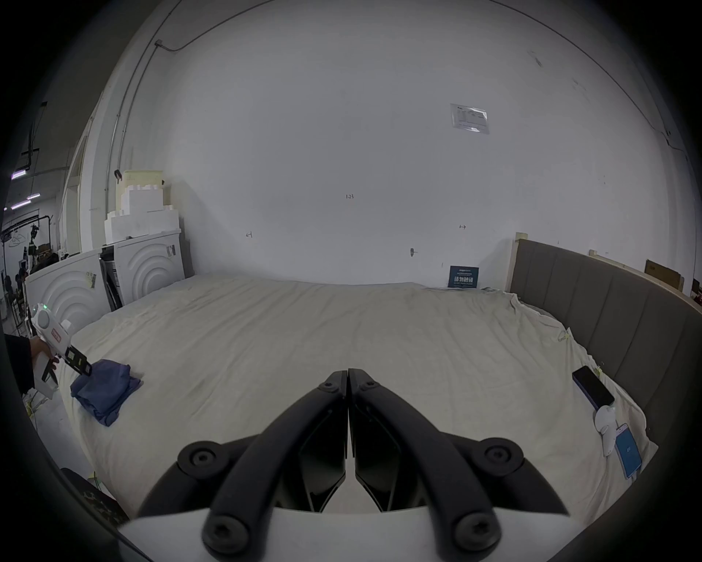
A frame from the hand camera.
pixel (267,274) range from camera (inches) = 49.0
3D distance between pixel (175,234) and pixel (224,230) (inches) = 16.2
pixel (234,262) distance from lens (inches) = 49.8
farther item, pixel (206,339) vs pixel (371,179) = pixel (371,179)
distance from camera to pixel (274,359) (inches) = 19.1
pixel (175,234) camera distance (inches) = 43.6
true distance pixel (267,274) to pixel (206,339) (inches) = 29.7
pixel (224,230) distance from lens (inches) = 47.7
